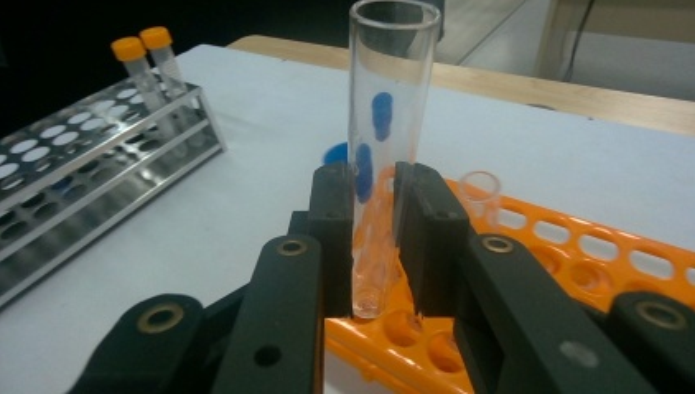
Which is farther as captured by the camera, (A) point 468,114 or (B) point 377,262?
(A) point 468,114

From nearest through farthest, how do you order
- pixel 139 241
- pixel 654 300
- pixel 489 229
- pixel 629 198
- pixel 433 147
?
pixel 654 300 → pixel 489 229 → pixel 629 198 → pixel 139 241 → pixel 433 147

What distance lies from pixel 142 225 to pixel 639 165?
1.380ft

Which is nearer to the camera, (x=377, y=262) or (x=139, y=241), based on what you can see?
(x=377, y=262)

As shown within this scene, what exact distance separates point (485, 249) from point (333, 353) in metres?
0.165

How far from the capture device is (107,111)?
0.318 meters

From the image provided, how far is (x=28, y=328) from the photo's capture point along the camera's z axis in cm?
25.1

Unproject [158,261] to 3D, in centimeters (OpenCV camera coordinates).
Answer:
(-14.8, 5.1, 28.1)

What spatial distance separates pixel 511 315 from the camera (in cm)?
5.5

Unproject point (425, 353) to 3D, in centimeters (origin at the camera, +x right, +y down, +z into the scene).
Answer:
(3.5, 6.9, 15.8)

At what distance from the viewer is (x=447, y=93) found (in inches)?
15.99

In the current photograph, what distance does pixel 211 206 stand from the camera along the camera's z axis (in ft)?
1.046

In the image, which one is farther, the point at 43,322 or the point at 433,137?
the point at 433,137

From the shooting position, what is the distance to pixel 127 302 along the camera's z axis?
257mm

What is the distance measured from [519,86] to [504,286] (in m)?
0.443

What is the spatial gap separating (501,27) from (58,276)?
2.518 metres

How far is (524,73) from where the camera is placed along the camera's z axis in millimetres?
1758

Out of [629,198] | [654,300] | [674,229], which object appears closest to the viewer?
[654,300]

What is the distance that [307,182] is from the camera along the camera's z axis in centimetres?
32.6

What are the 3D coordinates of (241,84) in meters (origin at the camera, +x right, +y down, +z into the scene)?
(-0.145, -0.153, 0.487)

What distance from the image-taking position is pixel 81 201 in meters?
0.280

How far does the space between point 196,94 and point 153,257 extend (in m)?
0.151

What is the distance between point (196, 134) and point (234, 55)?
274 mm
